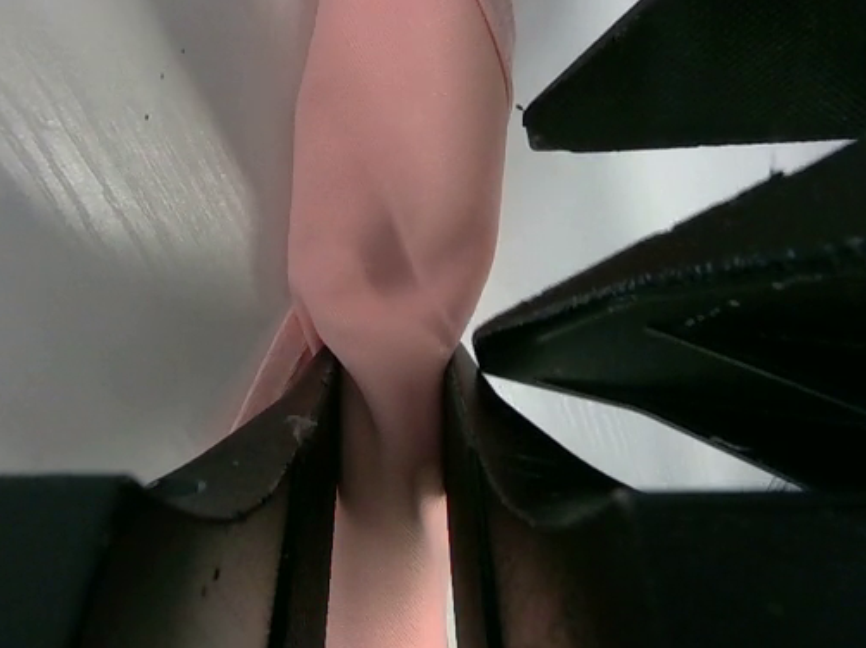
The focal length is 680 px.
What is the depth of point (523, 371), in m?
0.115
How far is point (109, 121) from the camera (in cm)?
11.2
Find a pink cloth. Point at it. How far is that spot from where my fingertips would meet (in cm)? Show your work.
Where the fingertips would meet: pixel (386, 349), depth ≈ 14.9 cm
Pink cloth: pixel (406, 90), depth ≈ 12.2 cm
Ahead = object depth − fingertip depth = 12.2 − 14.9 = -2.7 cm
Right of the fingertips ≈ 0.4 cm
Down from the fingertips ≈ -5.0 cm
Total distance = √(ahead² + right² + down²) = √((-2.7)² + 0.4² + (-5.0)²) = 5.7 cm
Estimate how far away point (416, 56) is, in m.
0.121
